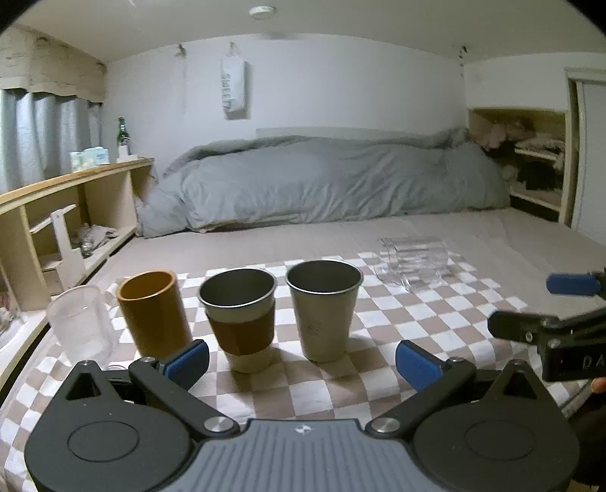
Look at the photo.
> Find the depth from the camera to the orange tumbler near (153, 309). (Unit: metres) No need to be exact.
about 0.25 metres
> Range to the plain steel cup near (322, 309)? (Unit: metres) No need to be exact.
about 0.28 metres
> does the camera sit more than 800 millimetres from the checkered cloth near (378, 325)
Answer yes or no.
no
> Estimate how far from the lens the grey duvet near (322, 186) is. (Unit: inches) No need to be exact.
about 45 inches
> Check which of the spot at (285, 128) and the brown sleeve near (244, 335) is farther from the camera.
the spot at (285, 128)
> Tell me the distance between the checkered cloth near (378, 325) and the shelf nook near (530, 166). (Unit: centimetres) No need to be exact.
about 178 centimetres
